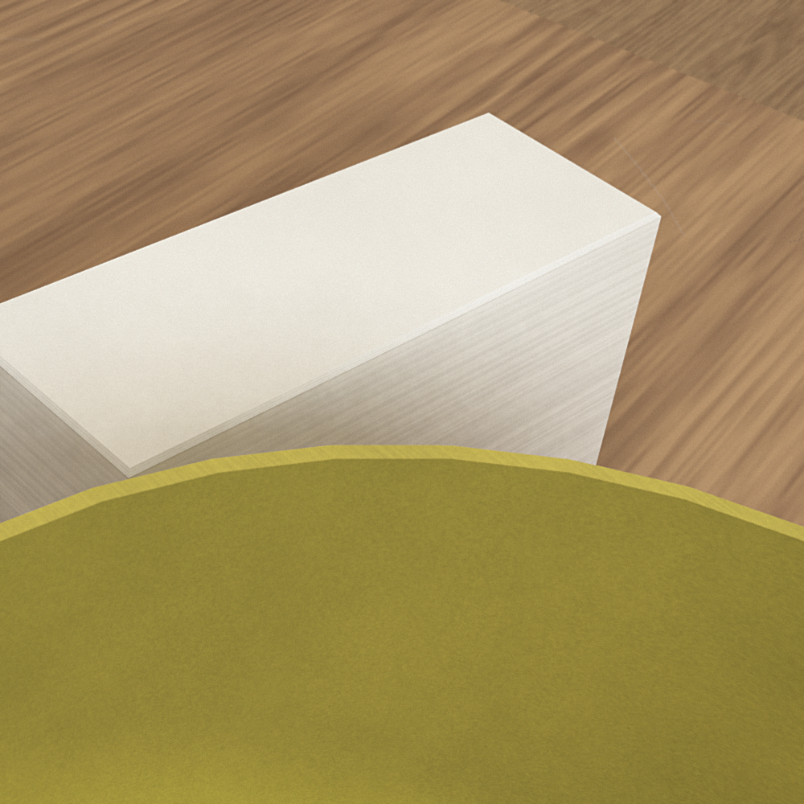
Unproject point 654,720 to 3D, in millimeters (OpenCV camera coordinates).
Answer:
(40, 50, 266)

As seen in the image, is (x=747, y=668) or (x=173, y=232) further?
(x=173, y=232)

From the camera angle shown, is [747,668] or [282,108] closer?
[747,668]

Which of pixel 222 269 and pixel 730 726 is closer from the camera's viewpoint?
pixel 730 726

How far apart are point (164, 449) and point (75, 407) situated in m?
0.019

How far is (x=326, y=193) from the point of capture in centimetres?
36.1

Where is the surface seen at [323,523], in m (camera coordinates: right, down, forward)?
(-0.011, 0.018, 0.245)

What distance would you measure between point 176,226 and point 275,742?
0.243 meters

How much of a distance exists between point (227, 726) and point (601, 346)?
0.155 metres

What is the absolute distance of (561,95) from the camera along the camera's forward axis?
0.578 metres

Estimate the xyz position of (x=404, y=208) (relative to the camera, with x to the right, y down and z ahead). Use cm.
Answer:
(0.0, -4.1, 36.0)

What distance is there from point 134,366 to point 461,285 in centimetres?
7.2

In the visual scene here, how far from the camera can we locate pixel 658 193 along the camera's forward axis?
0.535 m

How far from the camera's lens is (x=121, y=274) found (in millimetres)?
328

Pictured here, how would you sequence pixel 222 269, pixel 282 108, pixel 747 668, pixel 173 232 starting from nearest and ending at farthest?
pixel 747 668 → pixel 222 269 → pixel 173 232 → pixel 282 108

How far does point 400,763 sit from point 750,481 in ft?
0.580

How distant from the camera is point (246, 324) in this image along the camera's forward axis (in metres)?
0.321

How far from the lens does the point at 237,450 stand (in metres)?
0.303

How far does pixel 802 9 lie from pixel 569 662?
2.365 m

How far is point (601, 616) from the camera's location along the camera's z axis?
0.841 ft

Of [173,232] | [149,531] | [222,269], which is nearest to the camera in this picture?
[149,531]

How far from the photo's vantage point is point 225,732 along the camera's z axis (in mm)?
266

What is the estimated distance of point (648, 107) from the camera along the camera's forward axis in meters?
0.580
